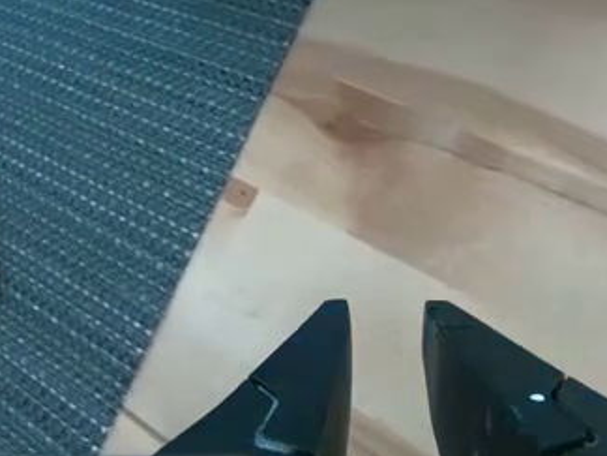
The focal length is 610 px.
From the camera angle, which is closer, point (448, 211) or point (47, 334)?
point (448, 211)

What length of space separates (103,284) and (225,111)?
7.5 centimetres

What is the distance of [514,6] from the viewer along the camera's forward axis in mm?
187

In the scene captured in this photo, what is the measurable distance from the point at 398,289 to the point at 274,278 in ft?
0.134

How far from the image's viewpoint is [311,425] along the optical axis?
6.4 cm

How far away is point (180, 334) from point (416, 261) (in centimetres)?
8.3

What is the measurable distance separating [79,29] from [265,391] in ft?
0.753

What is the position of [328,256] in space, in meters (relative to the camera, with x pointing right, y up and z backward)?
(0.008, -0.009, -0.192)

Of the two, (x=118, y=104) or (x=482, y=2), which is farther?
(x=118, y=104)

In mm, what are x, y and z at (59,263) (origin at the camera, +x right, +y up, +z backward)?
(-91, -13, -234)

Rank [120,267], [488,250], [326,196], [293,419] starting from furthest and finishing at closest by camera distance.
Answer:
[120,267], [326,196], [488,250], [293,419]

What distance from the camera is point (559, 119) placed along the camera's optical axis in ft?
0.569

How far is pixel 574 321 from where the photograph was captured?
0.526 ft

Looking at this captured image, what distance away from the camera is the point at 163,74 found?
0.771ft

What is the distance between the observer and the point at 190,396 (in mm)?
200

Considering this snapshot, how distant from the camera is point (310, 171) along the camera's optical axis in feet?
0.661

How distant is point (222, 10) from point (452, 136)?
0.103m

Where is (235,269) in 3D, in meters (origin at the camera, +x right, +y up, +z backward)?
(-0.022, -0.014, -0.204)

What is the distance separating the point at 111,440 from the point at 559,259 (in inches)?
6.07

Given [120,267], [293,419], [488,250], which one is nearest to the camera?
[293,419]

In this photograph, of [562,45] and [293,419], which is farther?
[562,45]

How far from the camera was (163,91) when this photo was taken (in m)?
0.233

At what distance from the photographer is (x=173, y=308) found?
210 mm
